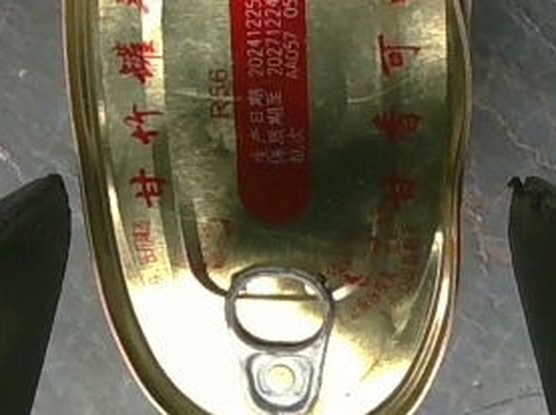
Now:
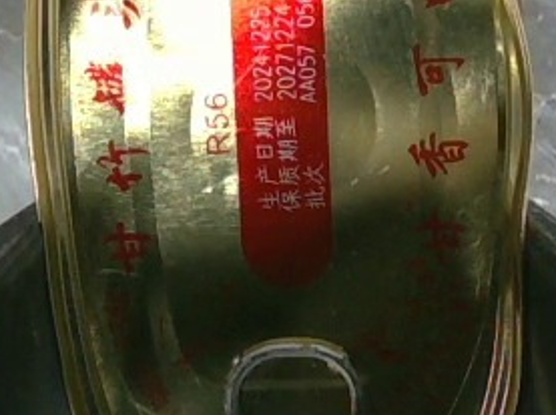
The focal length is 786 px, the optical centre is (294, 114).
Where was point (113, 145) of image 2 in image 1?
moved
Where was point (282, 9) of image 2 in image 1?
moved
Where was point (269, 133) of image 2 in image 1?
moved
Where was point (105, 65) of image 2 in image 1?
moved
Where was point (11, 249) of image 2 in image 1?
on the gripper
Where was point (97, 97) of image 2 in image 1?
moved
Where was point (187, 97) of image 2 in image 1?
moved
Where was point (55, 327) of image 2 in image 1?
on the gripper
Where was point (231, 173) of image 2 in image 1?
moved
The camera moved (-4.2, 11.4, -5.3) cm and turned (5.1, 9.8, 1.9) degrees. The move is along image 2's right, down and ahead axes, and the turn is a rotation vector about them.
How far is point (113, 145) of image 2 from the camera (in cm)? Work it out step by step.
Match in image 1: it moved, so can't triangulate
Estimated depth: about 11.6 cm
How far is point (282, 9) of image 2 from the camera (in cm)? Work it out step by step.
Match in image 1: it moved, so can't triangulate
Estimated depth: about 11.3 cm
